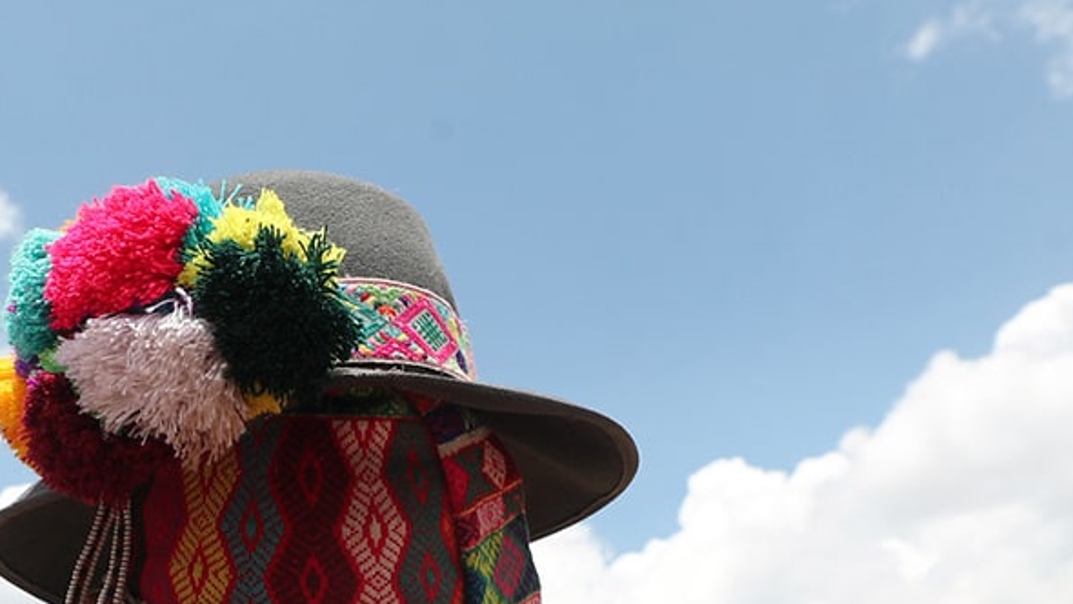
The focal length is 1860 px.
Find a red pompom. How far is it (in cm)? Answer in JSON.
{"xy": [117, 253], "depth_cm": 78.8}
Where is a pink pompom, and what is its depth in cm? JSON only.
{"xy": [157, 382], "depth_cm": 76.5}
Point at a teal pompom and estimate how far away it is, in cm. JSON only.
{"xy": [30, 299], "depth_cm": 81.6}
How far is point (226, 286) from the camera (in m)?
0.77
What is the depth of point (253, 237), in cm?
78.6
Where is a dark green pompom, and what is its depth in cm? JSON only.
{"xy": [279, 313], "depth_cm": 76.7}
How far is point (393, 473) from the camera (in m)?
0.83
